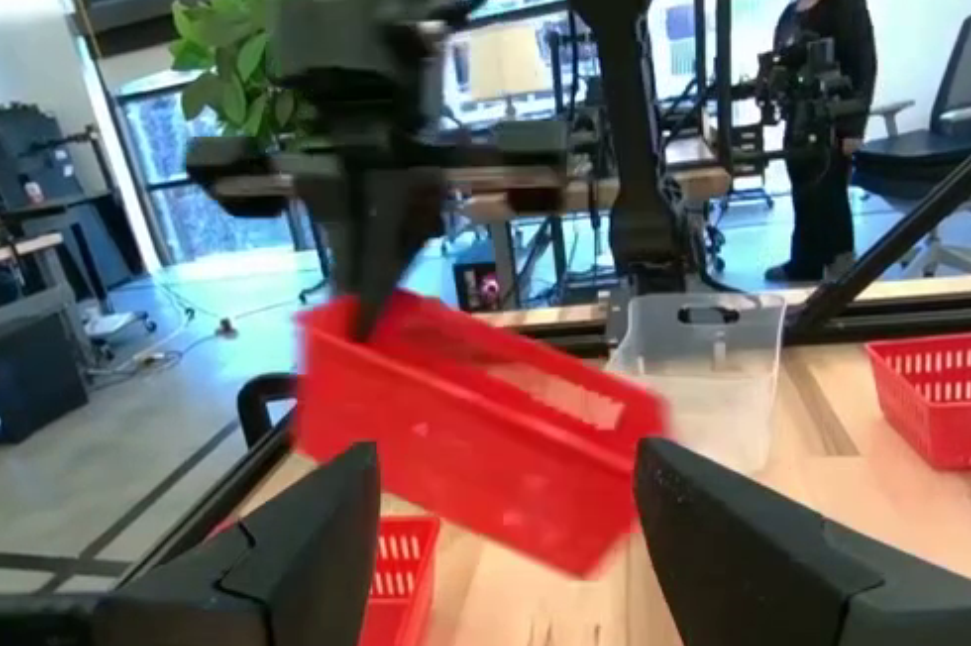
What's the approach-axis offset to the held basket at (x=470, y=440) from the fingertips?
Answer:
11 centimeters ahead.
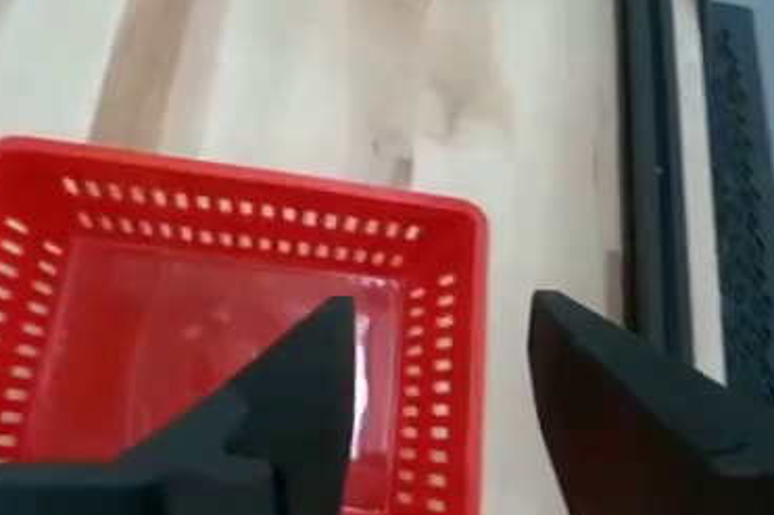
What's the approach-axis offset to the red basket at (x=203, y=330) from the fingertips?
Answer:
12 centimeters ahead.
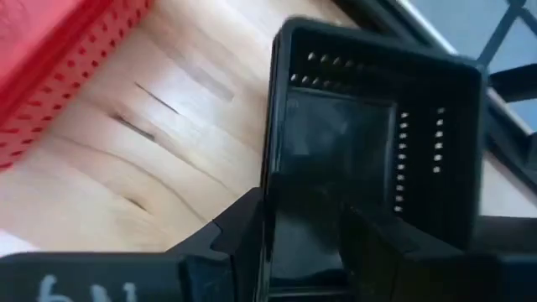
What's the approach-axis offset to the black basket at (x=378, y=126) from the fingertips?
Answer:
7 centimeters ahead.
